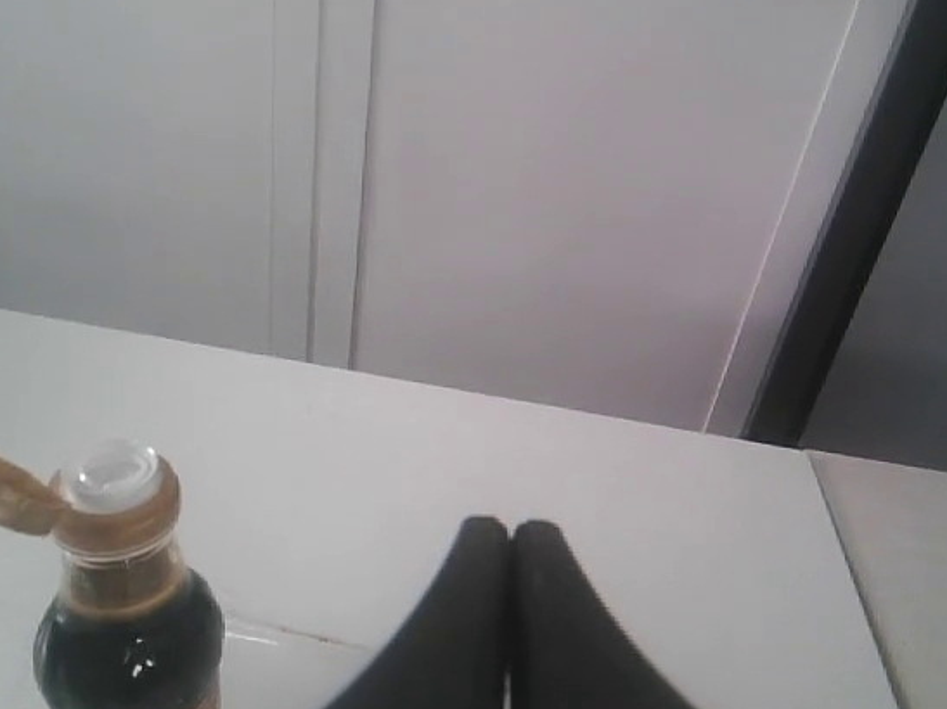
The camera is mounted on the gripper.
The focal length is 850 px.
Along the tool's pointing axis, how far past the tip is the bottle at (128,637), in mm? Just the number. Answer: 147
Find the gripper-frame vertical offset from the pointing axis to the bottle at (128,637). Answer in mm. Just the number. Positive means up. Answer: -125
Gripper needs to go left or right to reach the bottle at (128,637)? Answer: left
